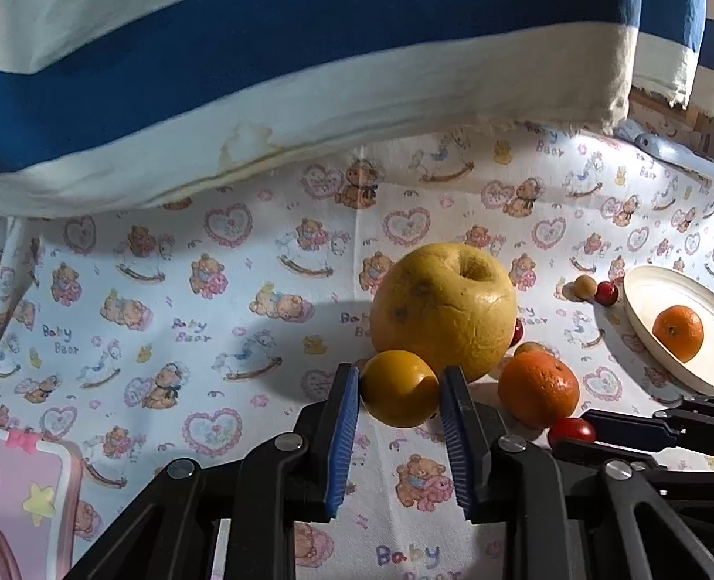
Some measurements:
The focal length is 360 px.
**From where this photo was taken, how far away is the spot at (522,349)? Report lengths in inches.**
about 8.6 inches

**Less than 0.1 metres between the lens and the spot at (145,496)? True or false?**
true

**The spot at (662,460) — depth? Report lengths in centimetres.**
about 15.3 centimetres

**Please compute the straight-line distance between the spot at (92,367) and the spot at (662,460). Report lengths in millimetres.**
about 419 millimetres

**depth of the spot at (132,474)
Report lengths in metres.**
about 0.154 metres

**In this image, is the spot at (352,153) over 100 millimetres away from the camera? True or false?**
true

